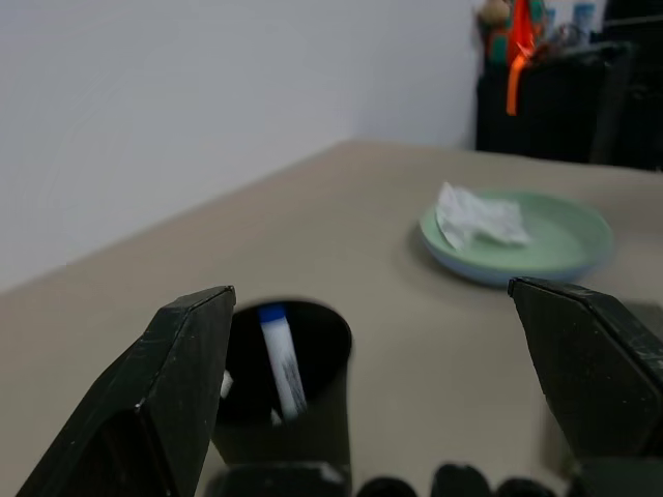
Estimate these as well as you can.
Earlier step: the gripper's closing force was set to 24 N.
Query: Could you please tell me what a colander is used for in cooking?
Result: Draining or rinsing food
Query: If I drew a straight line from the blue cap at column 271, row 313 to point column 477, row 64, how long would it be in inches?
Result: The 3D distance between the blue cap at column 271, row 313 and point column 477, row 64 comes to 48.3 inches.
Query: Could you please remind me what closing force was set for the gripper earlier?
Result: The gripper's closing force was set to 24 N.
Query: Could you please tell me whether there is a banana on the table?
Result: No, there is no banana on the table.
Query: Checking: how far is point column 199, row 368 from my camera right now in inches?
Result: The estimated depth of point column 199, row 368 from the camera is 3.1 inches.
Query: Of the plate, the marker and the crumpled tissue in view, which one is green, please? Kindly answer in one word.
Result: Plate
Query: How much farther than point column 586, row 226 is point column 477, row 64 from the camera in inches?
Result: Point column 477, row 64 is more remote from the camera than point column 586, row 226 by 30.7 inches.
Query: The blue cap at column 271, row 313 is it farther from camera than point column 467, row 199? Answer yes or no.
Result: No.
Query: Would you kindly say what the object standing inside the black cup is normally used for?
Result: Writing or drawing
